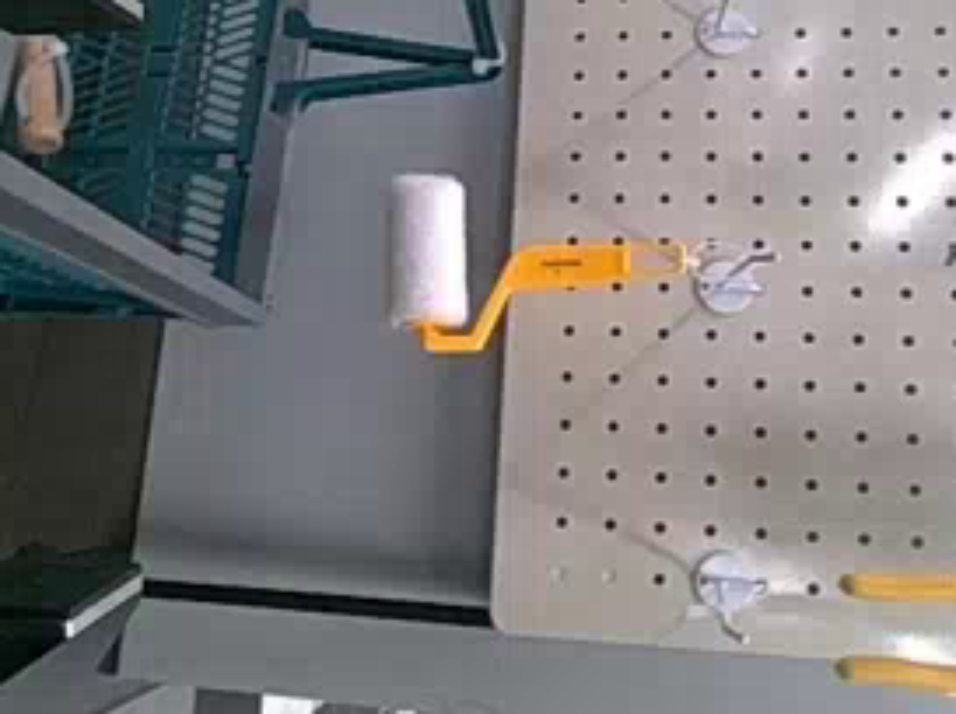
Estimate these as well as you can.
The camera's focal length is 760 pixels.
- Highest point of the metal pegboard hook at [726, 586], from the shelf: 4 centimetres
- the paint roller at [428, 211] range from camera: 38 centimetres
